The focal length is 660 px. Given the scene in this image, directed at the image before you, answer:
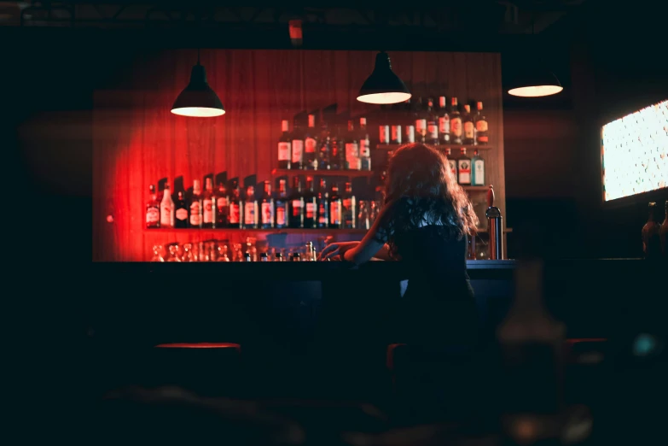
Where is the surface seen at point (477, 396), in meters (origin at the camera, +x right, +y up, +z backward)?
(0.50, -0.61, -2.31)

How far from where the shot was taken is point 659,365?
149 centimetres

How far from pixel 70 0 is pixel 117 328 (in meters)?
3.56

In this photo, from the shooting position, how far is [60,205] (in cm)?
545

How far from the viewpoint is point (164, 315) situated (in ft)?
8.89

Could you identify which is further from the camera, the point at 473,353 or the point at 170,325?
the point at 170,325

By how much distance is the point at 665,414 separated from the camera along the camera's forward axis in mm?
1512

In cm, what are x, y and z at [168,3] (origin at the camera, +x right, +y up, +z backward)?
(-129, 171, -514)

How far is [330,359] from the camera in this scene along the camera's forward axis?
8.81 ft

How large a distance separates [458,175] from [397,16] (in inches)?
78.9

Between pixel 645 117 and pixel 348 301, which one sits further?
pixel 645 117

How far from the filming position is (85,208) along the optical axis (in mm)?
5422

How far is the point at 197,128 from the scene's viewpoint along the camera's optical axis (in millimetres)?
5176

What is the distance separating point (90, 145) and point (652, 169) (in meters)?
4.16

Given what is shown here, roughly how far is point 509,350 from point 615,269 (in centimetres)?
128

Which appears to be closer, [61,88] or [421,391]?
[421,391]

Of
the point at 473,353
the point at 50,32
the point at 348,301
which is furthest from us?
the point at 50,32

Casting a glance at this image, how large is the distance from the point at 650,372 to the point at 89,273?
204 cm

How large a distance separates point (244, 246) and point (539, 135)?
111 inches

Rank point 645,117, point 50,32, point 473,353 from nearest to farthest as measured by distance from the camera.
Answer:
1. point 473,353
2. point 645,117
3. point 50,32

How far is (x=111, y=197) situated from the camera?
5066 millimetres

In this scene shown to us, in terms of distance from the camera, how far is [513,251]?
526 centimetres

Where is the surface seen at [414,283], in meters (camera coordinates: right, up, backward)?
(0.27, -0.21, -2.26)
